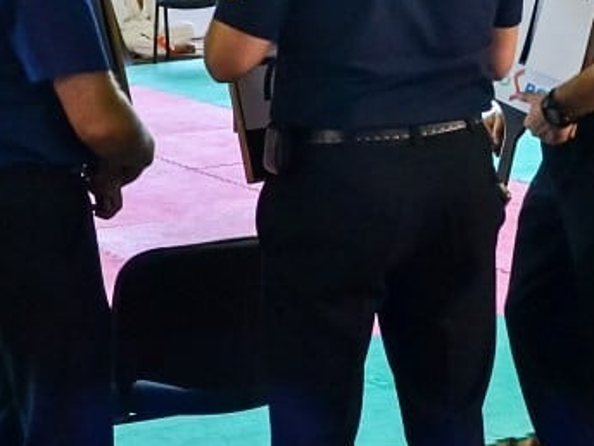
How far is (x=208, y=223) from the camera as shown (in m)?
7.72

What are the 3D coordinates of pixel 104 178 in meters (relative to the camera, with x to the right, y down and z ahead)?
(-0.36, -0.08, 3.12)

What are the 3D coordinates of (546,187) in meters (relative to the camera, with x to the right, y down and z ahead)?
(0.54, -0.08, 3.61)

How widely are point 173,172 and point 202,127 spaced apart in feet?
5.08

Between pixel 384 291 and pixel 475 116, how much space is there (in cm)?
36

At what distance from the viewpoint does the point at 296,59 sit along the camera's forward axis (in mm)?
2978

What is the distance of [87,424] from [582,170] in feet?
3.70

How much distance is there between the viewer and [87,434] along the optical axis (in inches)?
124

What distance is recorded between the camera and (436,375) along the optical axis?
3096 millimetres

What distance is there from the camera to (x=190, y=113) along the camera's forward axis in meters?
11.1

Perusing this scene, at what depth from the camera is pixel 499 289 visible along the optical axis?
20.8 feet

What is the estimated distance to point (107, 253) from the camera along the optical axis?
7.20 metres

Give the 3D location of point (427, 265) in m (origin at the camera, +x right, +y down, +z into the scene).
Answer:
(0.23, 0.08, 3.04)

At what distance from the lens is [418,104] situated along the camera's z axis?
2.97m

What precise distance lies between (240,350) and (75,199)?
0.59m

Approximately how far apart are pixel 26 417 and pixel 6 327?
0.17 m

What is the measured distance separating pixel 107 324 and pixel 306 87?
0.61m

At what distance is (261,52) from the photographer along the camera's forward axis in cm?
292
